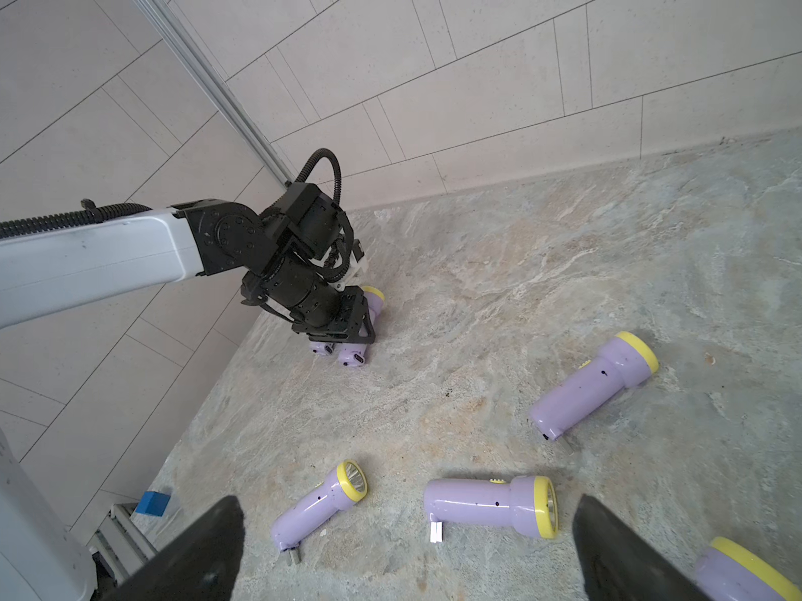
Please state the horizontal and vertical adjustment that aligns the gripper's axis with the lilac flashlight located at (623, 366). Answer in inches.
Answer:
right: 8.1, then down: 3.6
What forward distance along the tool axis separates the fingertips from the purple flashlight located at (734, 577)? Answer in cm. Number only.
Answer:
6.3
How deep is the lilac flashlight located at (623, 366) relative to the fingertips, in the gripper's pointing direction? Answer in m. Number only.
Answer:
0.205
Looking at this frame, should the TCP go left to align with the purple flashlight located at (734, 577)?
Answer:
no
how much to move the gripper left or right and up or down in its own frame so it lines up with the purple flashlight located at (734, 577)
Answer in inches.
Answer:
right: 8.3, then down: 5.7
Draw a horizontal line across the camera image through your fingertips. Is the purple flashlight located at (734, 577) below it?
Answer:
yes
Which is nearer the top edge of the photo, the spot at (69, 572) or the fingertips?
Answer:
the fingertips
